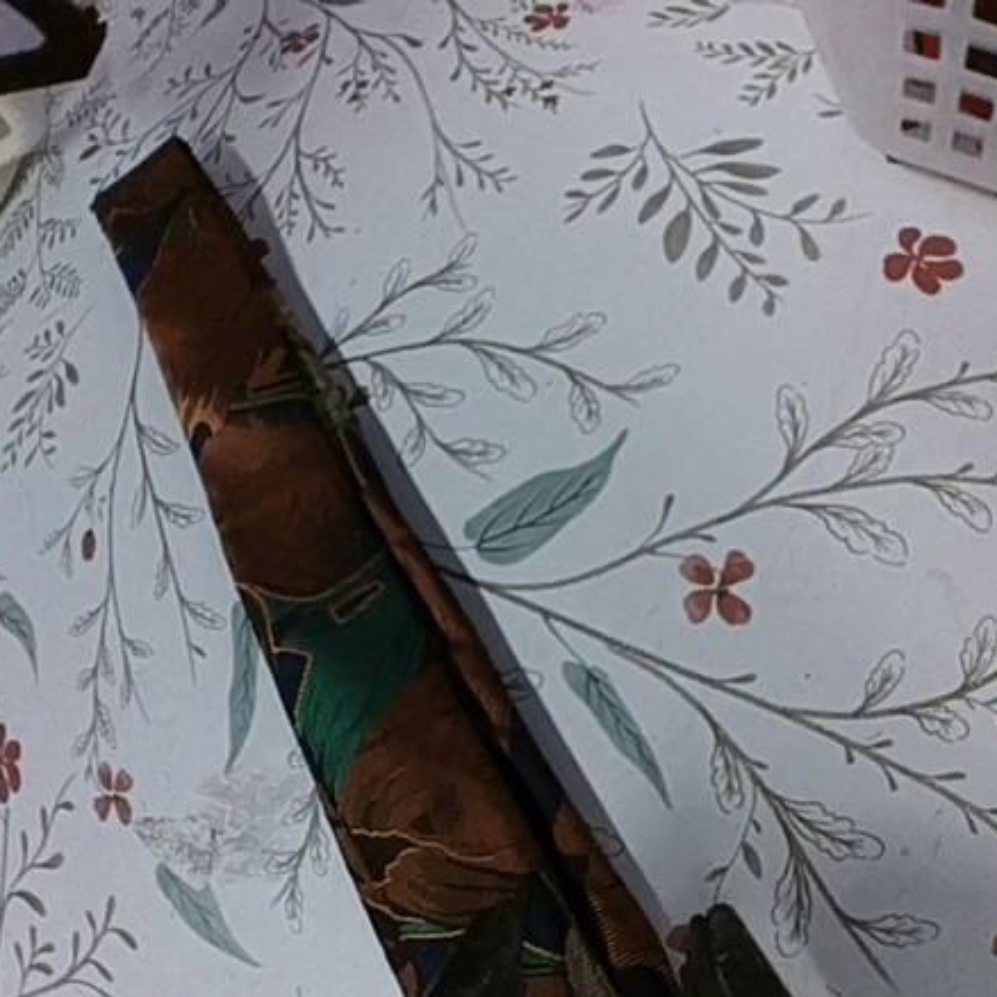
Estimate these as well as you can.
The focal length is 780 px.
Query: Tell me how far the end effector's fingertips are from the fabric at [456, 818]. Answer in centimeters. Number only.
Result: 3.4
